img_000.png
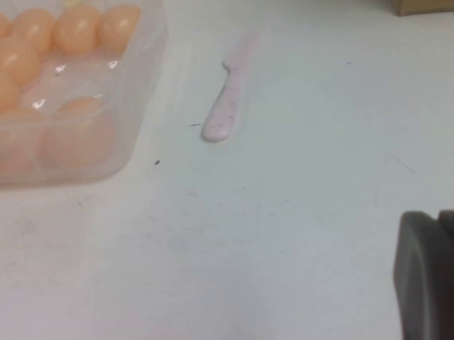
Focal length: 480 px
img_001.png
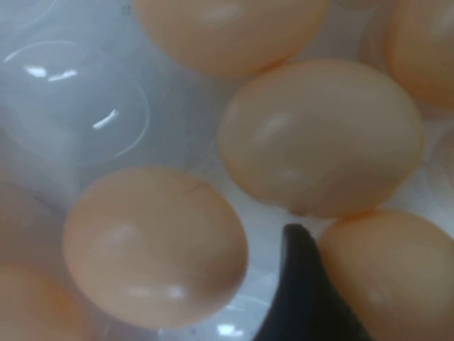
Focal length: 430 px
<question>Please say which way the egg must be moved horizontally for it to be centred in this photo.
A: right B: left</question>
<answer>B</answer>
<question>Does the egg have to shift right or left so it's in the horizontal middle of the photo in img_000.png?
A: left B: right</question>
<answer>B</answer>
